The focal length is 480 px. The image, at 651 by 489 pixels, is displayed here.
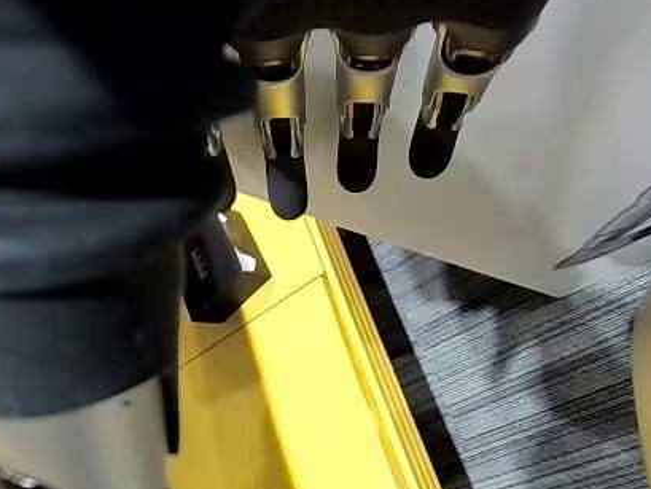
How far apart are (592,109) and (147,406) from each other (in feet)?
0.761

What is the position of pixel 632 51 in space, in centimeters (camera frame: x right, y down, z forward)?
(12.3, -7.7, 19.4)

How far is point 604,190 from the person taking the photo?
297 mm

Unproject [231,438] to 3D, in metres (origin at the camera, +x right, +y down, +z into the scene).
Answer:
(-0.104, 0.214, 0.518)

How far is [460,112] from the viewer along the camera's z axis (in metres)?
0.125

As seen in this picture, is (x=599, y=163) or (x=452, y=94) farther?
(x=599, y=163)

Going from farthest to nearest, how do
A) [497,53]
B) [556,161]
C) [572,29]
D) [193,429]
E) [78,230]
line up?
[193,429]
[556,161]
[572,29]
[497,53]
[78,230]

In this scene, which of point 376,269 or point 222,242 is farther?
point 376,269

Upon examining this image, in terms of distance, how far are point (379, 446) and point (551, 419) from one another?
0.762 feet

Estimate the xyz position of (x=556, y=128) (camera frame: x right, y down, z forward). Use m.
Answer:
(0.110, -0.056, 0.231)

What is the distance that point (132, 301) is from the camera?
0.060m

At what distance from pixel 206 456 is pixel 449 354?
1.070 feet

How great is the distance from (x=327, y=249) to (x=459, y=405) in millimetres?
278

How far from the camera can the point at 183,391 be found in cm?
54.6

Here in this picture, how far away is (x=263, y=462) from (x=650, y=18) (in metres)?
0.500

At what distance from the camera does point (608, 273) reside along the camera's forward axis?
520mm

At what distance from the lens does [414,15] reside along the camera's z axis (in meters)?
0.068

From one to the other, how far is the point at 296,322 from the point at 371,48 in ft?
1.419

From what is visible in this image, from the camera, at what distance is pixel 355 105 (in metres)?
0.125

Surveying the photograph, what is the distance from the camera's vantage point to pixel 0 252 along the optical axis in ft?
0.164

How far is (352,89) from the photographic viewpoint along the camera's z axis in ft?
0.390

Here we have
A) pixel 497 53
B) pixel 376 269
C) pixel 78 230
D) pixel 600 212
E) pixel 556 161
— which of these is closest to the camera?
pixel 78 230
